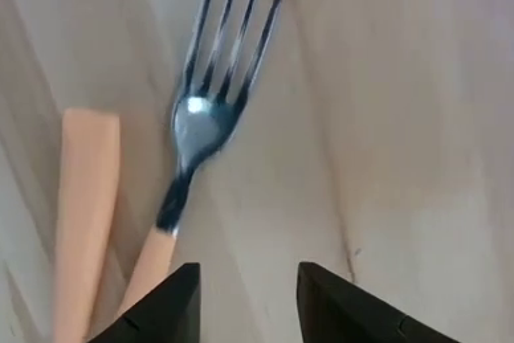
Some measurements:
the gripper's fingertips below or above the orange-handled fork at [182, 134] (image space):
Below.
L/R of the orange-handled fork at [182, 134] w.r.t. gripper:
Left.
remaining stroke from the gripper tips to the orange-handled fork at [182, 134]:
0.052 meters.
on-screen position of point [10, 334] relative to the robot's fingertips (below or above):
Below.
